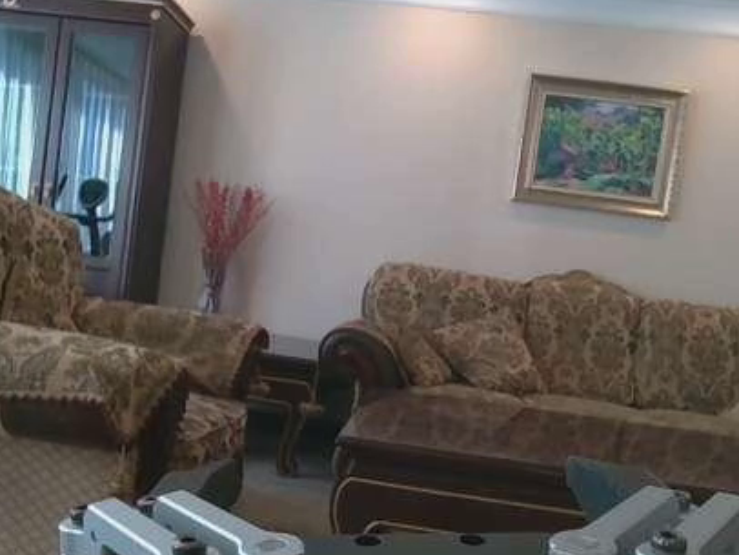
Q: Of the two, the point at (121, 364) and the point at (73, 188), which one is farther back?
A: The point at (73, 188)
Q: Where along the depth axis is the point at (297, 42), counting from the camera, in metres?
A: 3.63m
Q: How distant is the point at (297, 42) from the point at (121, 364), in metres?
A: 2.66m
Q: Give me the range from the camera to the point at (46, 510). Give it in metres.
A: 1.43m
